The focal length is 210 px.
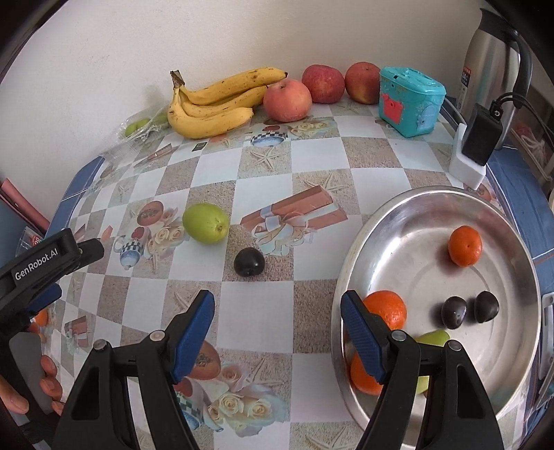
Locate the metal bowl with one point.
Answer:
[519, 263]

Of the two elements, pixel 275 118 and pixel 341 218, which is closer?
pixel 341 218

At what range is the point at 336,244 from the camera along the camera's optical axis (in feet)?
0.603

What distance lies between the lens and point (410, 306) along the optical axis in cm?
14.4

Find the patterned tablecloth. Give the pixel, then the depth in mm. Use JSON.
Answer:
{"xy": [256, 305], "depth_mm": 173}

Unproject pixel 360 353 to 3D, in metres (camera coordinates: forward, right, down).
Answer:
(0.081, 0.038, 0.052)

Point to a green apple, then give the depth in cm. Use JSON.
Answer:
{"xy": [205, 223], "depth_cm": 18.5}

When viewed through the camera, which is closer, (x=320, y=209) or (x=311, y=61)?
(x=320, y=209)

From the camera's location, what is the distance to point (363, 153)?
0.744ft

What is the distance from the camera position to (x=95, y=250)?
0.412 feet

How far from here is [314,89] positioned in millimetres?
275

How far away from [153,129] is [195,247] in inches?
11.33

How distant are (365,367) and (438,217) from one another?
0.166 metres

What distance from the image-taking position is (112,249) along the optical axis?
0.246 metres

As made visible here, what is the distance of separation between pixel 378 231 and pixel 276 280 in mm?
94

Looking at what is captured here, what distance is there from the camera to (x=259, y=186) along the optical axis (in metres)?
0.233

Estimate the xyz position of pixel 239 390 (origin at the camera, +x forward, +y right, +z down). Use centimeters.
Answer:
(14.0, -3.0, 12.5)

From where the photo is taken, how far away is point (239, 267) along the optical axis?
175 mm

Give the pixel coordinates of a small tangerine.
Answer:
(465,246)

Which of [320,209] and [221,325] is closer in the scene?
[221,325]

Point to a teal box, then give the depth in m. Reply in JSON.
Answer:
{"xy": [410, 100], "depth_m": 0.181}

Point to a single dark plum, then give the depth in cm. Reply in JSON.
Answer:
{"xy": [248, 262], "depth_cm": 17.3}

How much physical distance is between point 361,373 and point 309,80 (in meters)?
0.373
